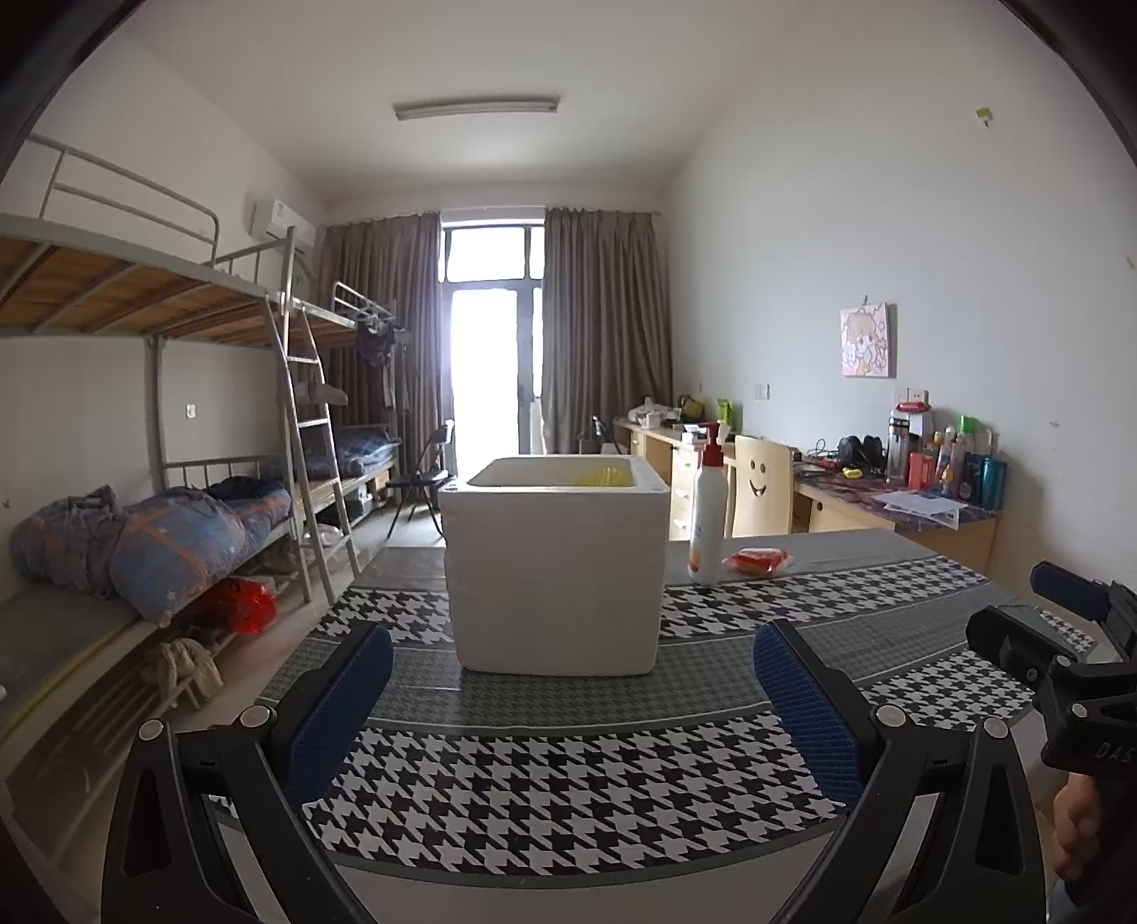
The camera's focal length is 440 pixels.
How much distance lies between the houndstooth-covered table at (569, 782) and the chair at (764, 484), point to point? Use a full sentence. Answer: As the crow flies, the houndstooth-covered table to the chair is 1.264 metres.
Let me know whether the white foam box exceeds 0.2 metres in width. Return a boolean. Answer: false
Can you see whether the white foam box or the chair is farther from the camera? Use a full sentence. Answer: Looking at the white foam box and the chair, the one further back is the chair.
